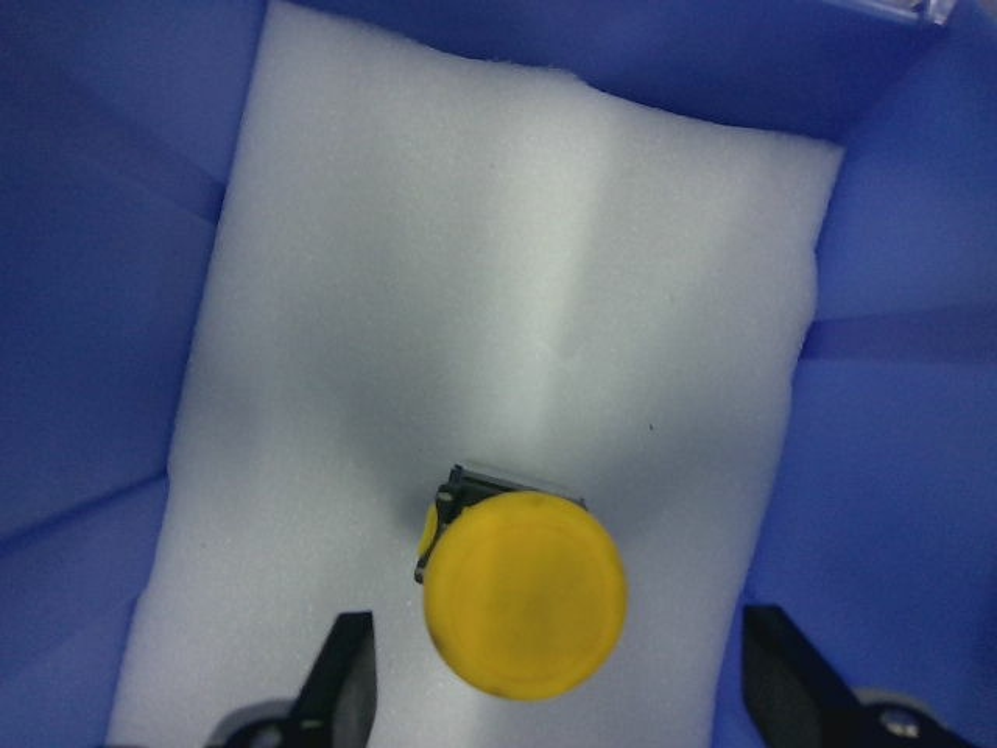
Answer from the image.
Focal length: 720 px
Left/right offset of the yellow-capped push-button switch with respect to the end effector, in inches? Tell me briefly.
Roughly 0.3 in left for the yellow-capped push-button switch.
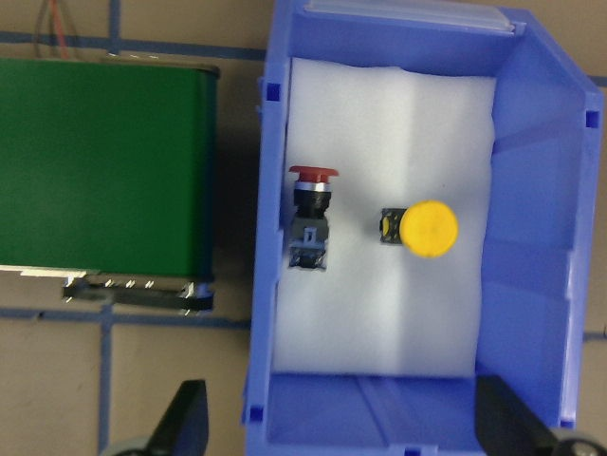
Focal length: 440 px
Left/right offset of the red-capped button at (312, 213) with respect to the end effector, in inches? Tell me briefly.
Roughly 0.3 in left for the red-capped button at (312, 213).
